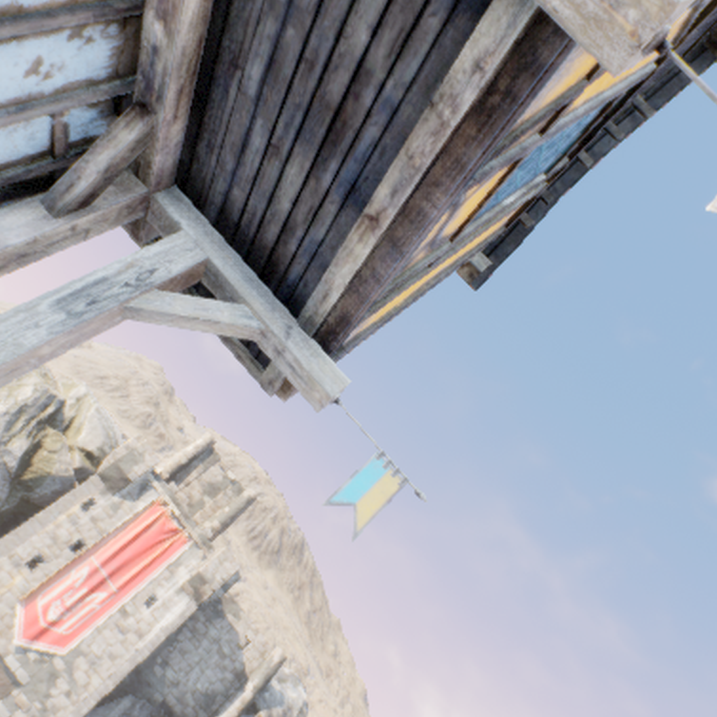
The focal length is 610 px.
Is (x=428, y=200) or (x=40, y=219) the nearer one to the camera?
(x=428, y=200)

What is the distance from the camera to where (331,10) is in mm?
2614

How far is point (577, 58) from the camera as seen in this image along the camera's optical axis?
2.58 meters

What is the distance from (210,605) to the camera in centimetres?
3667

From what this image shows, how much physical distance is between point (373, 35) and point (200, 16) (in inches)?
41.0

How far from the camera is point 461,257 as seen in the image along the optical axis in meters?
5.56

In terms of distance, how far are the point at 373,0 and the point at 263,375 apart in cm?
282

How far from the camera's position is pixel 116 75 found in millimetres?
3502

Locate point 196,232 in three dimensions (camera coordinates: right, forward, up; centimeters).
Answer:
(-106, 399, 84)

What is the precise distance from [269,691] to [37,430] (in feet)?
68.1

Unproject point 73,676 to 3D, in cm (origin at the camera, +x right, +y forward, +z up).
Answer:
(-1355, 2985, -1504)

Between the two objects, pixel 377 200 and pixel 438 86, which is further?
pixel 377 200

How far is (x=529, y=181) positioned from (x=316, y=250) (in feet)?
7.14

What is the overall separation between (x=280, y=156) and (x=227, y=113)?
1.43 ft

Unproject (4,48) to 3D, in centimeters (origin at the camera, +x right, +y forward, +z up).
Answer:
(-167, 287, 148)

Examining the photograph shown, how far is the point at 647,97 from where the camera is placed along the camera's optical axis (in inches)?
258

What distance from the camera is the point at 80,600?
30.8m

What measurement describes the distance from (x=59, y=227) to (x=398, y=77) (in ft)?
7.39

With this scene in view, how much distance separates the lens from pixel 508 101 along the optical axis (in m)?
2.33

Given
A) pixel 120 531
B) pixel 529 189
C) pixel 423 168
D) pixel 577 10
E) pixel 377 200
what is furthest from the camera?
pixel 120 531

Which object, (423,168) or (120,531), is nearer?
(423,168)

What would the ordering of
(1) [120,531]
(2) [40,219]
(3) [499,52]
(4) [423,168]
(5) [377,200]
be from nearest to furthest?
(3) [499,52], (4) [423,168], (5) [377,200], (2) [40,219], (1) [120,531]

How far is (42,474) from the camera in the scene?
33.5 m
